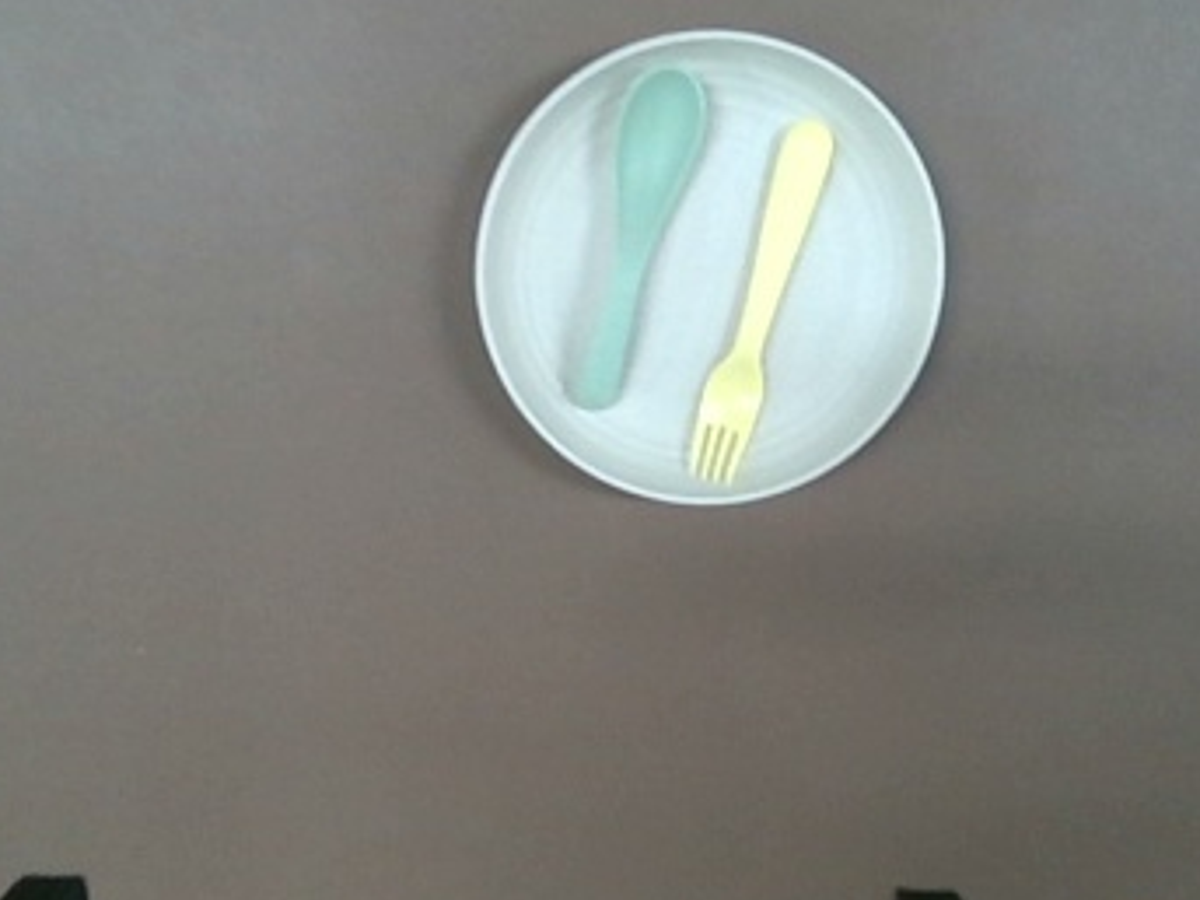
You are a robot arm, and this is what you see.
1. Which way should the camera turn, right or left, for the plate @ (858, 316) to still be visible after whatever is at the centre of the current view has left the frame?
Right
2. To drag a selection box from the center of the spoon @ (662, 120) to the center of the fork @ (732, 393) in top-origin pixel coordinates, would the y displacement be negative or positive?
Positive
